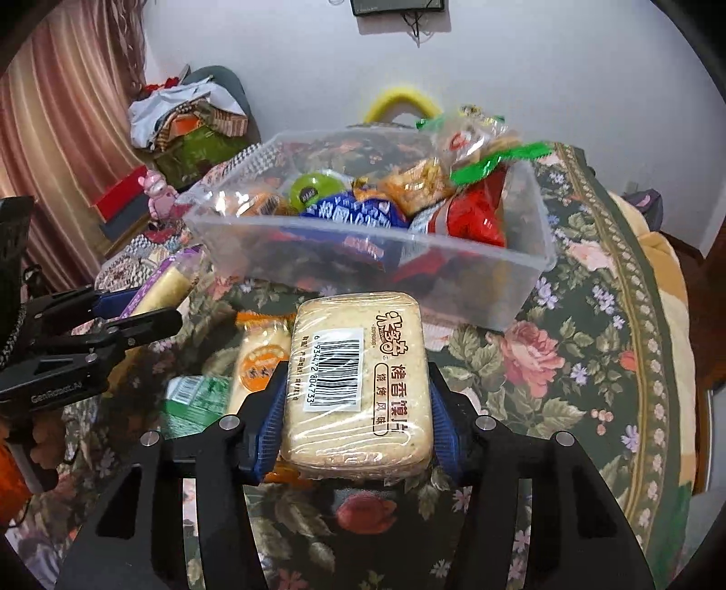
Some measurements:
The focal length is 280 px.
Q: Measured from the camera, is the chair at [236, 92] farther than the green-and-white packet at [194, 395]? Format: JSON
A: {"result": true}
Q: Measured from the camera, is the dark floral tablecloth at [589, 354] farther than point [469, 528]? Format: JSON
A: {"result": true}
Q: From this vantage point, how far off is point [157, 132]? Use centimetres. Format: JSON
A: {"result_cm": 96.5}
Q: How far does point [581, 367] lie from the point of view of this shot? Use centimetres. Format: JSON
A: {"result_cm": 13.5}
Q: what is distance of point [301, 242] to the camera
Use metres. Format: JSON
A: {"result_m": 0.166}
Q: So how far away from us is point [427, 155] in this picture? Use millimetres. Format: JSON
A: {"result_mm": 231}
